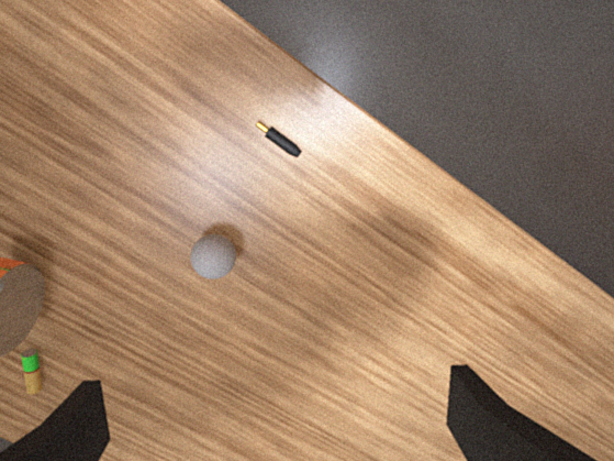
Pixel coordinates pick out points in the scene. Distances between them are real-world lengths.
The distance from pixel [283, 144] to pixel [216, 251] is 10.5 cm.
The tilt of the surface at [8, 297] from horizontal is 90 degrees.
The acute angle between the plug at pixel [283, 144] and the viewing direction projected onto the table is 52 degrees.
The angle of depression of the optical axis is 68 degrees.
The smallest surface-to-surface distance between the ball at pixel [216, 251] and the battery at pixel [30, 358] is 21.5 cm.
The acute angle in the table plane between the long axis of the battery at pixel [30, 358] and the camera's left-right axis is 82 degrees.
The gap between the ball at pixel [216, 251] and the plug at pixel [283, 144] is 9.2 cm.
